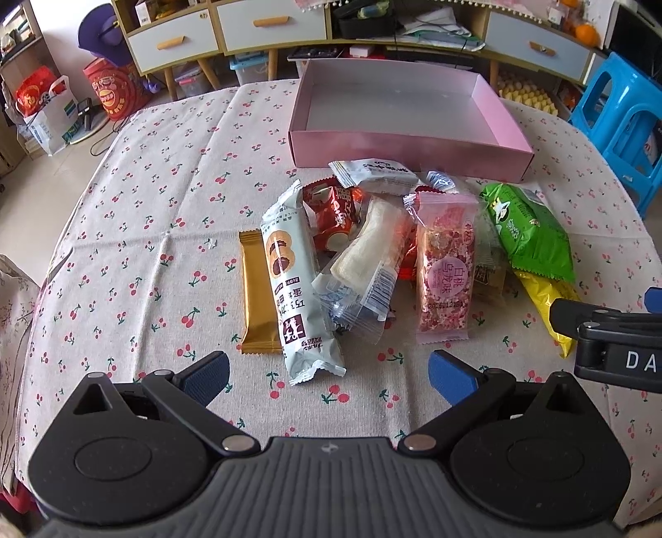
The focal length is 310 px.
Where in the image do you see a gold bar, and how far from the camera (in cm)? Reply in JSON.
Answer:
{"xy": [257, 298], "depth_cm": 21.9}

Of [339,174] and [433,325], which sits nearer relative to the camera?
[433,325]

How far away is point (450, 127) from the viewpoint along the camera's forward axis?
1.078ft

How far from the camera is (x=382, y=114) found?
340 millimetres

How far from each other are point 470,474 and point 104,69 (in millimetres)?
1577

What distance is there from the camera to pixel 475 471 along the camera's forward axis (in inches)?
1.85

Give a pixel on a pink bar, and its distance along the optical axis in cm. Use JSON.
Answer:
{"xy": [445, 269], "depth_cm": 17.9}

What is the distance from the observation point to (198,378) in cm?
10.6

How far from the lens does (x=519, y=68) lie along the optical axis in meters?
0.918

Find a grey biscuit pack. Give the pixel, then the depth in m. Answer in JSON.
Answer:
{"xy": [296, 290], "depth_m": 0.194}

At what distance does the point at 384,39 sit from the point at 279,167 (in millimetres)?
877

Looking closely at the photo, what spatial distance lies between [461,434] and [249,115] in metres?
0.411

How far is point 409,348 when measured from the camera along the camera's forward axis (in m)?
0.206

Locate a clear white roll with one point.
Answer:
(364,257)

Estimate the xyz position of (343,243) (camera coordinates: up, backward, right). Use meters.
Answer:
(0.028, -0.231, 0.011)

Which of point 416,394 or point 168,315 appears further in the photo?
point 168,315

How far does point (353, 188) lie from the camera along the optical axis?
232mm

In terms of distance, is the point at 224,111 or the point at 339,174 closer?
the point at 339,174

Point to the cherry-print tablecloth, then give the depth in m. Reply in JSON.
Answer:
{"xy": [145, 248], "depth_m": 0.263}

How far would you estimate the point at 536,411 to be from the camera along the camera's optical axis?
0.205 ft

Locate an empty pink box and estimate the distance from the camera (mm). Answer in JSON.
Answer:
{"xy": [406, 143], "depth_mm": 257}

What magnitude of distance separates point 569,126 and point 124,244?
0.668 m

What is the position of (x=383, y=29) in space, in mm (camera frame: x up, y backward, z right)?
(825, -747, 182)
